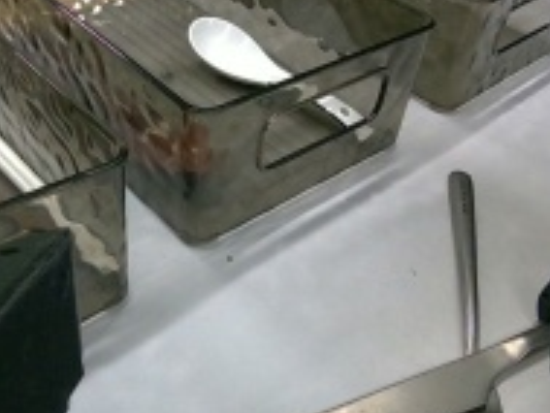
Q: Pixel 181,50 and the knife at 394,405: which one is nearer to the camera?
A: The knife at 394,405 is nearer the lens.
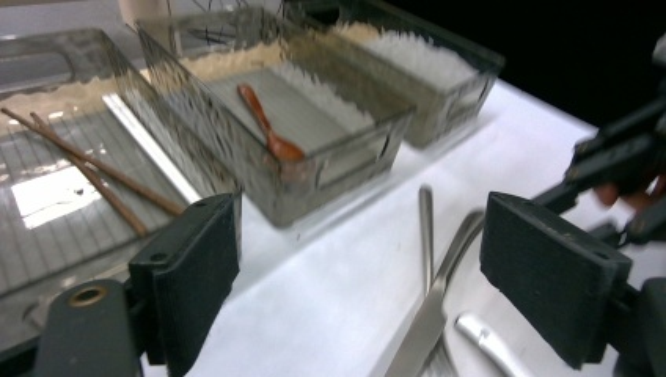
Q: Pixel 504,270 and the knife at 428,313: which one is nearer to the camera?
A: Pixel 504,270 is nearer the lens.
